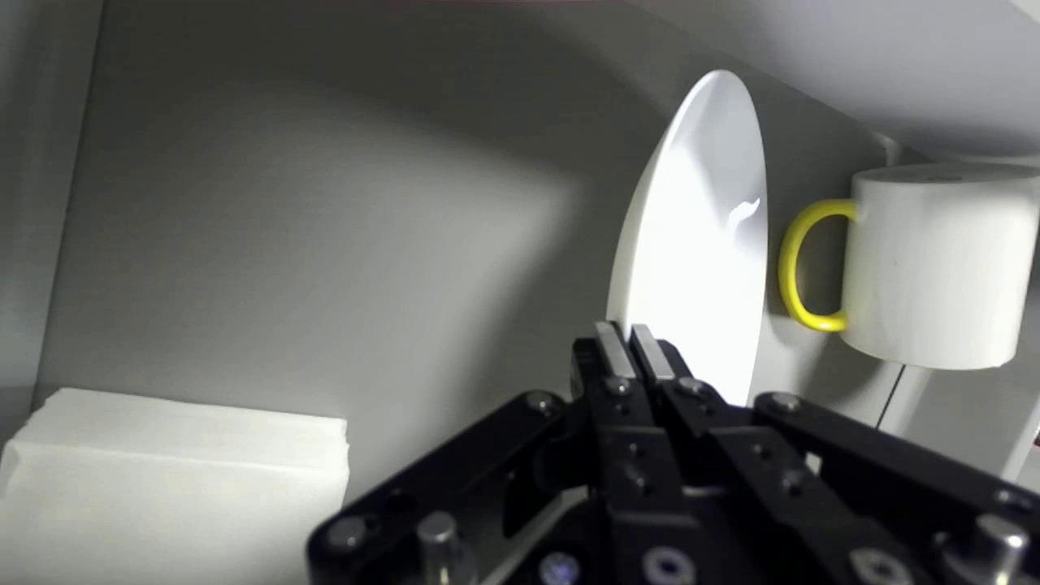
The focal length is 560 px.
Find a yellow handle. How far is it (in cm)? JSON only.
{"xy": [829, 208], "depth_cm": 30.5}
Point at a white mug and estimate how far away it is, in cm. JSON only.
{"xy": [944, 218], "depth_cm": 26.2}
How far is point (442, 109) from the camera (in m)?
0.238
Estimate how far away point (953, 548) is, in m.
0.091
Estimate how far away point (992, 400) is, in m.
0.351
